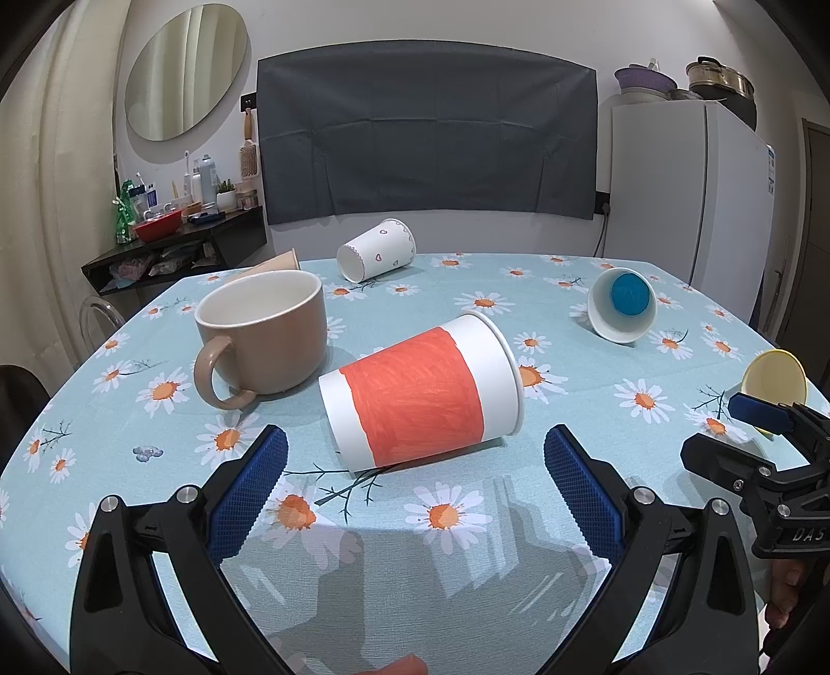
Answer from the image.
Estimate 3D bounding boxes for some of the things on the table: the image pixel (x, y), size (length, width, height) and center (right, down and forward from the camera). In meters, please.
red and white paper cup: [457, 383]; [0.089, 0.044, 0.068]; [0.003, 0.037, 0.156] m

